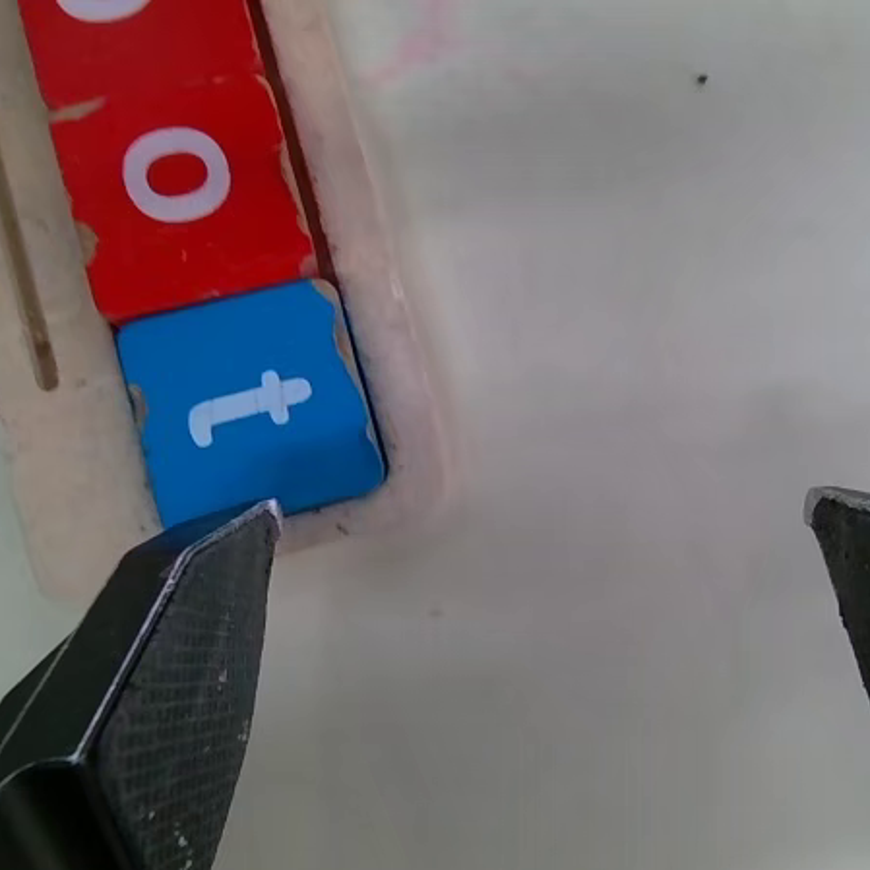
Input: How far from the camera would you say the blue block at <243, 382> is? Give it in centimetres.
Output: 10.1 centimetres or so.
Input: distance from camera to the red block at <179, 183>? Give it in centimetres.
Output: Its depth is about 10.3 centimetres.
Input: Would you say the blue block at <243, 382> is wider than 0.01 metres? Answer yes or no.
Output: yes
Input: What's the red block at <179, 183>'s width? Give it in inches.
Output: 1.1 inches wide.
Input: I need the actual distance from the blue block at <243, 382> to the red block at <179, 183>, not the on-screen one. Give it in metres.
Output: I get 0.029 metres.
